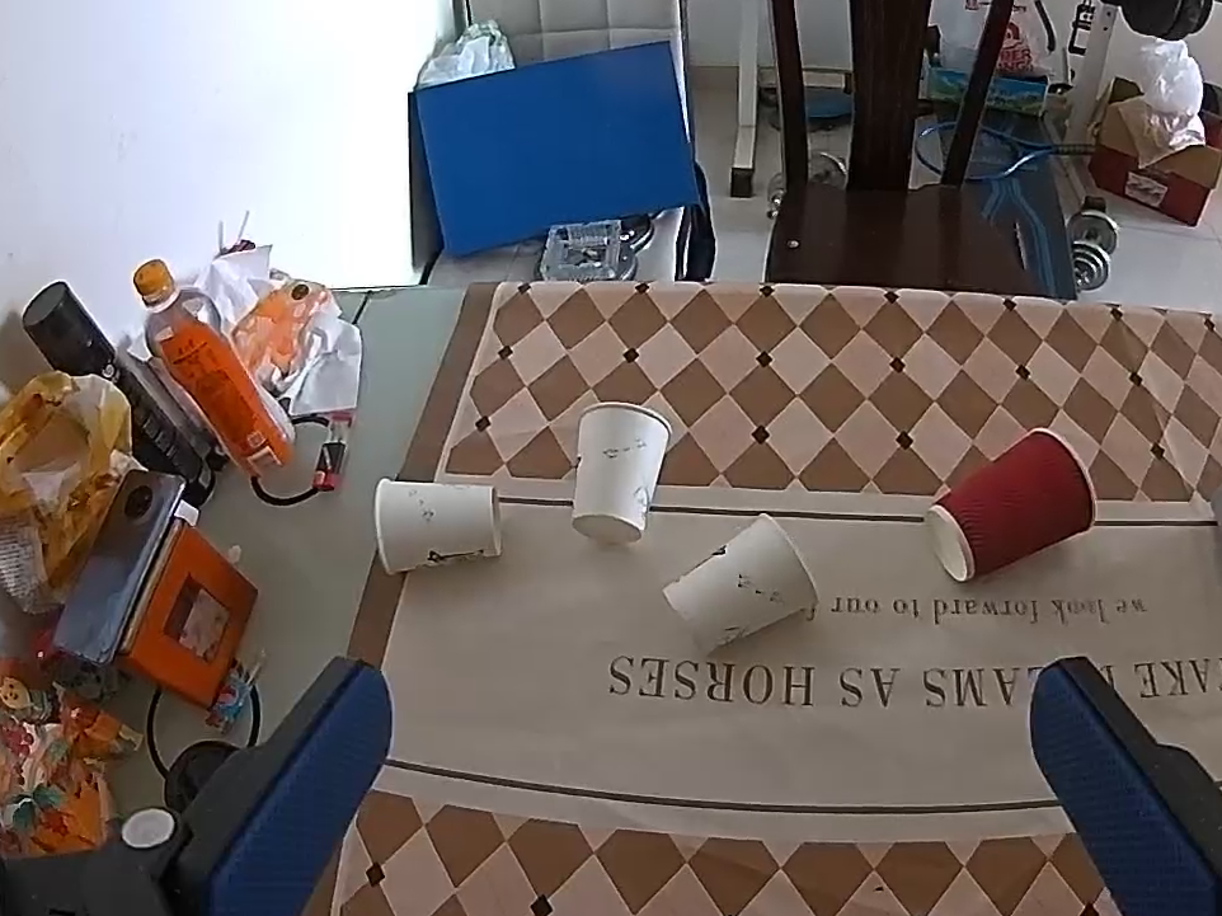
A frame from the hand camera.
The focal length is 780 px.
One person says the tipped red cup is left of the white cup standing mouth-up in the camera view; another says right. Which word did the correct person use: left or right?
right

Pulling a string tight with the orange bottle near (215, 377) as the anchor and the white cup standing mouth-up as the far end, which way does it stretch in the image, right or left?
right

